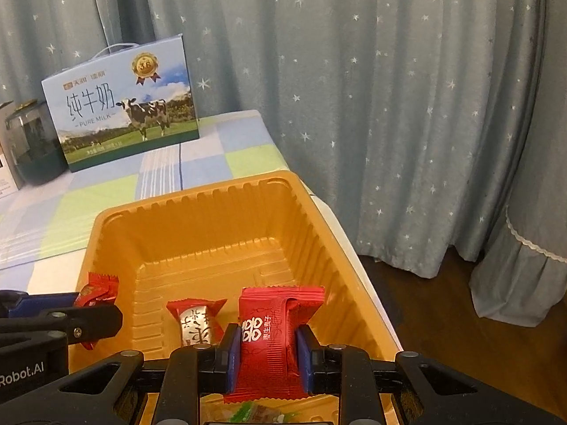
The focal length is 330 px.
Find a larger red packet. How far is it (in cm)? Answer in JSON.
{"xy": [272, 313], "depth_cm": 14.2}
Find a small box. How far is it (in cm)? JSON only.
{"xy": [126, 103], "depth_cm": 51.1}
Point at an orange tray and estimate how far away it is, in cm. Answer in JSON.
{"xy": [208, 242], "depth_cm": 34.8}
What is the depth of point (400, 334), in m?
1.102
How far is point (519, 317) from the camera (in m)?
1.018
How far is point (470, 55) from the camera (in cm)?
67.9
